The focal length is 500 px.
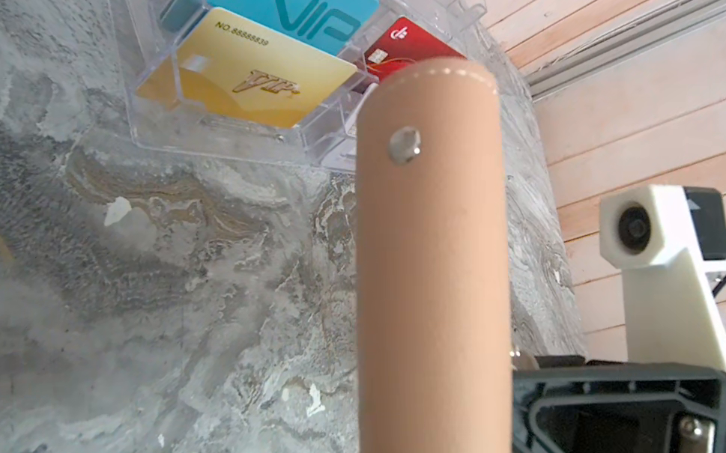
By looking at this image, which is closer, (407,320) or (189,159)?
(407,320)

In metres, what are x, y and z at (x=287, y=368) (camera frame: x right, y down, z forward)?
(-0.033, 0.062, 0.244)

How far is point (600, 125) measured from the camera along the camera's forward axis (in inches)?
30.39

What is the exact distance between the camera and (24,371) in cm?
16.7

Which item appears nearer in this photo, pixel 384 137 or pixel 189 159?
pixel 384 137

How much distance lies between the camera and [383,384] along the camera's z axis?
0.081 meters

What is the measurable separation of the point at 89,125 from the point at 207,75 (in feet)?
0.153

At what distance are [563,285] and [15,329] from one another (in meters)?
0.599

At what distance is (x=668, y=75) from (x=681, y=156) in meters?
0.124

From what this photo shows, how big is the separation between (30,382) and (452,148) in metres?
0.152

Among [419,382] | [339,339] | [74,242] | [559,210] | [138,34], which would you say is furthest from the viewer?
[559,210]

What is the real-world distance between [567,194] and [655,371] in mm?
683

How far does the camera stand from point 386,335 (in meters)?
0.082

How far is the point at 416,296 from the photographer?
3.14 inches

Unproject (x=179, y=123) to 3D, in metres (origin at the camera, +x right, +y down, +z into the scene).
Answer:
(-0.078, -0.042, 0.232)

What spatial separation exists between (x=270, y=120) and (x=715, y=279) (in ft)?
0.723

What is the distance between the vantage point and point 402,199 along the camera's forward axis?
82 millimetres

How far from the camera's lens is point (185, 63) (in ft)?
0.686

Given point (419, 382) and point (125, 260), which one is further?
point (125, 260)

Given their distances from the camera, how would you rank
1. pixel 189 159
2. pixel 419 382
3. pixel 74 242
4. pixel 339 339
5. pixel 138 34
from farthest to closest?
1. pixel 339 339
2. pixel 189 159
3. pixel 138 34
4. pixel 74 242
5. pixel 419 382

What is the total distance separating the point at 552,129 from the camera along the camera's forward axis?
821mm

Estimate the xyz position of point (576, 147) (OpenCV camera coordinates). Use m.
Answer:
(0.355, -0.121, 0.790)

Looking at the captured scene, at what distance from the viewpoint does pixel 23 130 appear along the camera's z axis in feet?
0.608
